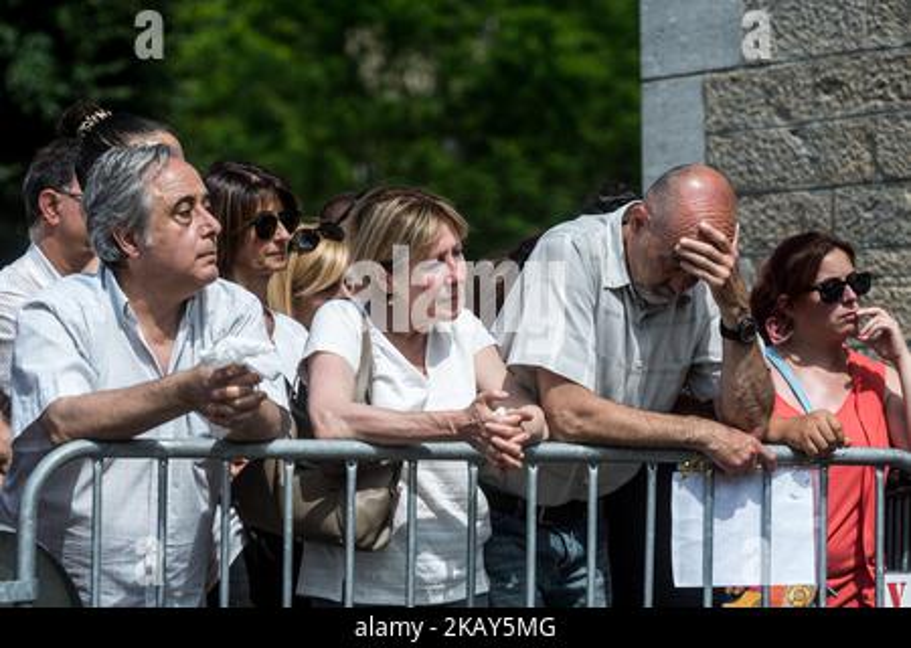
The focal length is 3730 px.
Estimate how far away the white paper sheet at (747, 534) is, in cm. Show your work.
Edge pixels: (671, 527), (815, 527)
True size ≈ 35.9 cm
Size in pixels = 815 − 671 = 144 px
Distance from the camera = focal length × true size / size in pixels = 3730 × 35.9 / 144 = 929.9 cm
